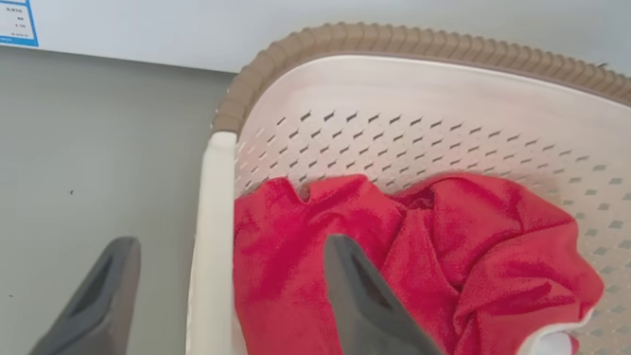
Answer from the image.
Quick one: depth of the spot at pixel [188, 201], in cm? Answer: 27.5 cm
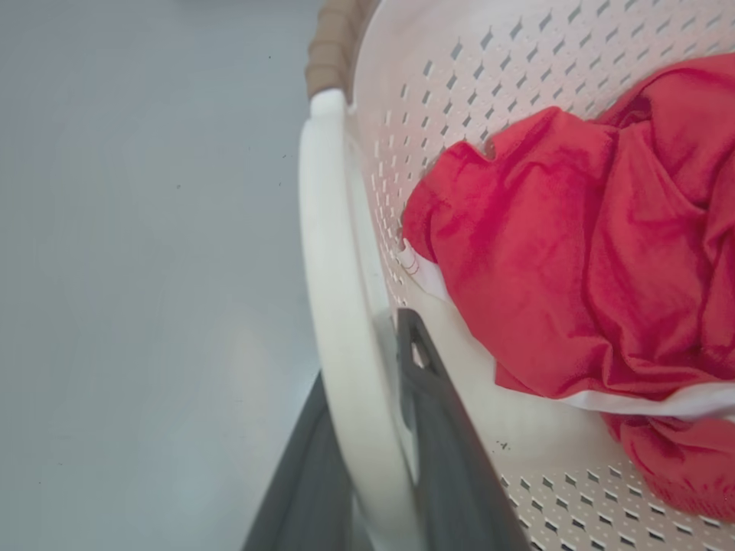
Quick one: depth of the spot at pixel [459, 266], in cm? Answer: 18.9 cm
